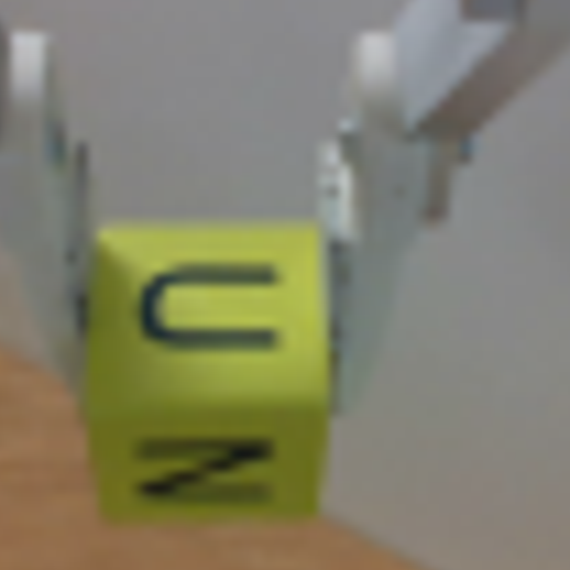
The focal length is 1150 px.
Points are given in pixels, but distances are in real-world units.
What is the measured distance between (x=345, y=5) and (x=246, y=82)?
0.046 meters

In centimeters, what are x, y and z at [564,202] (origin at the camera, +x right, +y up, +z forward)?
(7.2, 2.1, 30.1)

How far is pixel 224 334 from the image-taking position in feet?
0.557

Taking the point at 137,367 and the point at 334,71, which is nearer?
the point at 137,367

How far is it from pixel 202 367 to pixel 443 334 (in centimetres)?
19.6

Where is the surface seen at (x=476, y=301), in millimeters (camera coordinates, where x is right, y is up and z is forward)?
(56, -5, 337)

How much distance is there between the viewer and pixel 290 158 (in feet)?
1.135

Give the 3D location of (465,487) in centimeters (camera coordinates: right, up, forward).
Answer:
(6.1, -6.9, 38.8)

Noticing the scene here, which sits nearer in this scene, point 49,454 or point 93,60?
point 93,60

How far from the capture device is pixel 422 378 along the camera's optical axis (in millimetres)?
370

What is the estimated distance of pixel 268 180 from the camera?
35.7 cm

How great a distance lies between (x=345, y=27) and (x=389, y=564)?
219mm

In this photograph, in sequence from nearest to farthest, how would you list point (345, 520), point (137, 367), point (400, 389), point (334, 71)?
point (137, 367) < point (334, 71) < point (400, 389) < point (345, 520)

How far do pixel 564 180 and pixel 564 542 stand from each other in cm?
13.7

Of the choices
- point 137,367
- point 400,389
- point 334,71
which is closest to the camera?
point 137,367

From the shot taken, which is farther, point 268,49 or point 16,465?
point 16,465

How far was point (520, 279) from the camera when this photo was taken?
32.3cm

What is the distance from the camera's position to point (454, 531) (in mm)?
407

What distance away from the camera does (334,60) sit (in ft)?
1.031

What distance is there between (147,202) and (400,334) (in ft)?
0.327

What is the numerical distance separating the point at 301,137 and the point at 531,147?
2.80 inches

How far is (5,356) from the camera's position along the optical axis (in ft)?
1.675

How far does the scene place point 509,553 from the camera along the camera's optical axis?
395mm
